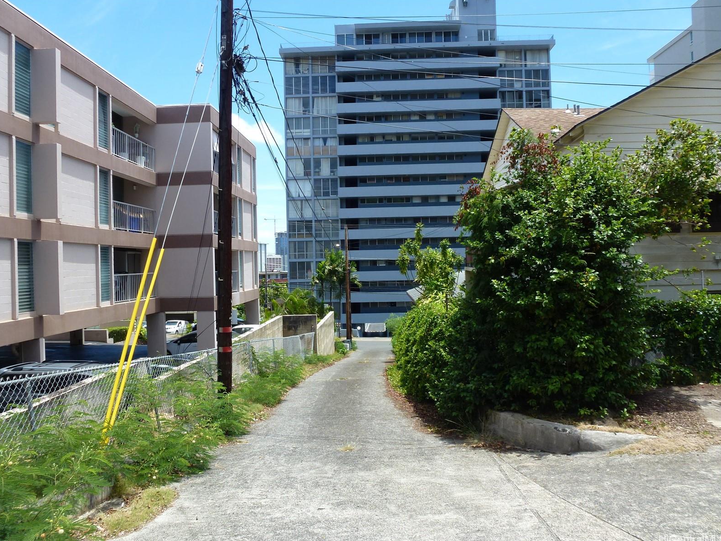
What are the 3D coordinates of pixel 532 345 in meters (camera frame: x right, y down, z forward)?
(2.60, 1.13, 8.57)

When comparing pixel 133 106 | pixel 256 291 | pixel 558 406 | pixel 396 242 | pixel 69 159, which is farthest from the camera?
pixel 396 242

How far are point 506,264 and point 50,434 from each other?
675 cm

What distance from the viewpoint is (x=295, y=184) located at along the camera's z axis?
73822mm

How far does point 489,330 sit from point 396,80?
63321 millimetres

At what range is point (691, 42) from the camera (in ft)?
101

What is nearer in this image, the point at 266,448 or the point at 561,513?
the point at 561,513

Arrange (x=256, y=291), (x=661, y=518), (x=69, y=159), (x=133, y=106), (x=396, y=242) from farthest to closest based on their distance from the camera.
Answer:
(x=396, y=242) → (x=256, y=291) → (x=133, y=106) → (x=69, y=159) → (x=661, y=518)

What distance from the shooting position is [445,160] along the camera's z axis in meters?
68.9

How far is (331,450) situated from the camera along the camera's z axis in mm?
8690

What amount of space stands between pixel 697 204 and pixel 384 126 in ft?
195

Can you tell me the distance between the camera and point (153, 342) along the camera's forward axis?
22.0 meters

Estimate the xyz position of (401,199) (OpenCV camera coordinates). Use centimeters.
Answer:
(504, -868, 6911)

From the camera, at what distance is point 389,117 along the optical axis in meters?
69.0

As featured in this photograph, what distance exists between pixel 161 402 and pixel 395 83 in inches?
2559

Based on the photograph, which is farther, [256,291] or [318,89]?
[318,89]

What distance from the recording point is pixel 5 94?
12.6 m

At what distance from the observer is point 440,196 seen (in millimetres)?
68605

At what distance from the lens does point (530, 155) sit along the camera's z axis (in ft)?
32.9

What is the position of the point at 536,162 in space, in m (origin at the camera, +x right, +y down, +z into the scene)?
(3.10, -1.91, 9.99)

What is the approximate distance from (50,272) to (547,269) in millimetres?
11922

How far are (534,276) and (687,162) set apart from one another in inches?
166

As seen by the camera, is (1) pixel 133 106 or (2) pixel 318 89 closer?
(1) pixel 133 106
